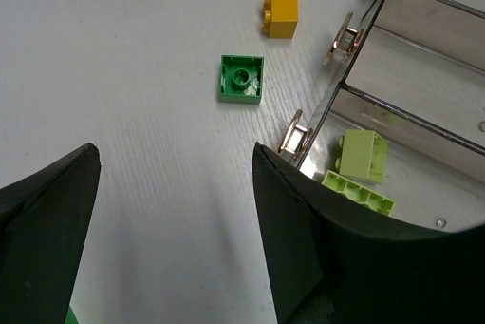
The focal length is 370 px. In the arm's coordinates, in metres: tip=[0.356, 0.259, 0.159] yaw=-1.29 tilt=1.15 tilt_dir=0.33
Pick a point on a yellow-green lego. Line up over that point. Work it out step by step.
Yellow-green lego: at (363, 159)
Spot straight below the gripper: (201, 180)
Error right in the picture ≈ 0.108 m
Error up in the picture ≈ 0.011 m
Picture right, in the arm's axes = (cos(yaw), sin(yaw)) = (cos(-1.29), sin(-1.29)) = (0.277, -0.961)
Picture up, in the arm's axes = (-sin(yaw), cos(yaw)) = (0.961, 0.277)
Move = error right · picture right + error up · picture up = 0.108 · (0.277, -0.961) + 0.011 · (0.961, 0.277) = (0.040, -0.101) m
Target = tip + move = (0.356, 0.259) + (0.040, -0.101) = (0.396, 0.158) m
Length of the move = √(0.040² + (-0.101)²) = 0.109 m
Lined up to begin with (within 0.02 m)? 0.109 ≥ 0.02, so no
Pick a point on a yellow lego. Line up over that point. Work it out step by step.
Yellow lego: at (280, 10)
Spot straight below the gripper: (201, 180)
Error right in the picture ≈ 0.061 m
Error up in the picture ≈ 0.121 m
Picture right, in the arm's axes = (cos(yaw), sin(yaw)) = (cos(-1.29), sin(-1.29)) = (0.277, -0.961)
Picture up, in the arm's axes = (-sin(yaw), cos(yaw)) = (0.961, 0.277)
Move = error right · picture right + error up · picture up = 0.061 · (0.277, -0.961) + 0.121 · (0.961, 0.277) = (0.133, -0.025) m
Target = tip + move = (0.356, 0.259) + (0.133, -0.025) = (0.489, 0.234) m
Length of the move = √(0.133² + (-0.025)²) = 0.135 m
Lined up to begin with (within 0.02 m)? 0.135 ≥ 0.02, so no
